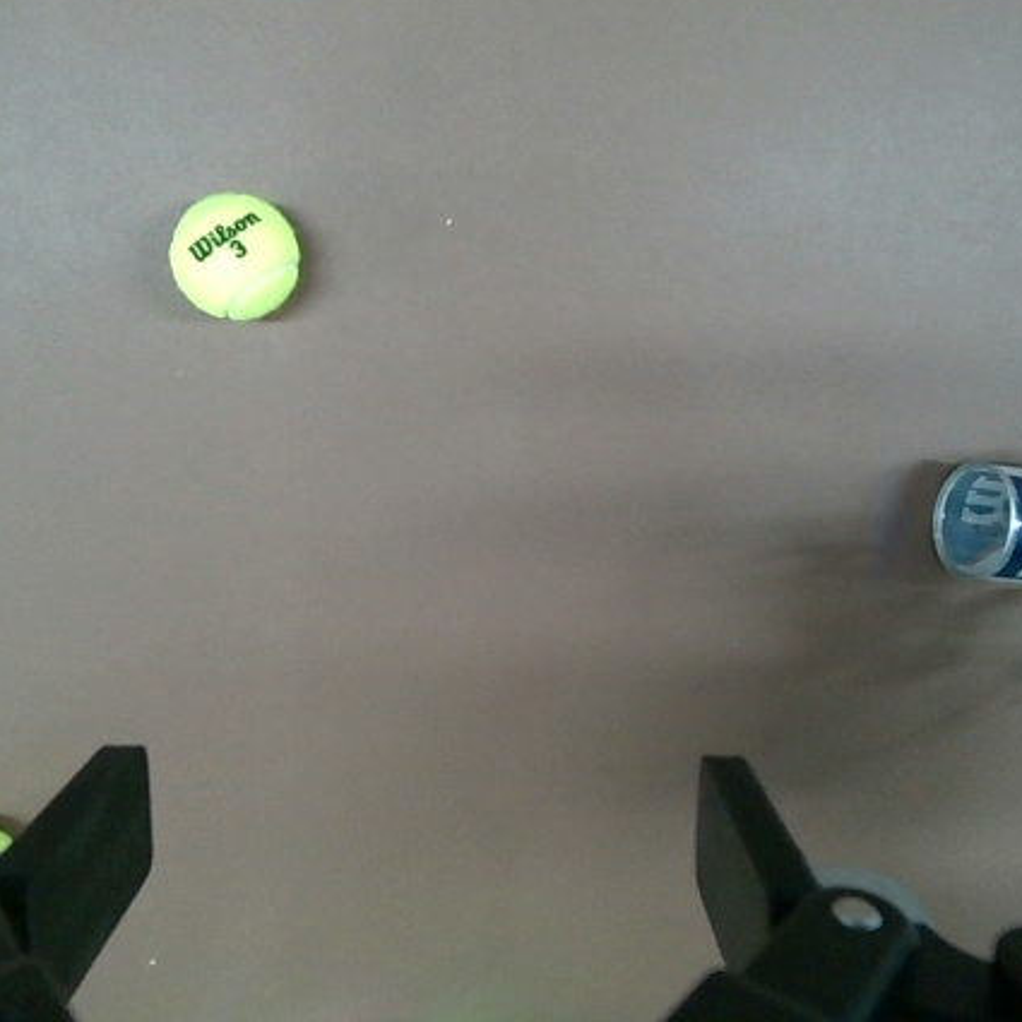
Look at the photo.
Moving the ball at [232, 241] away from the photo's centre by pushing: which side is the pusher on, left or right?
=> Right.
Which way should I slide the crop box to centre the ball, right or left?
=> Left.
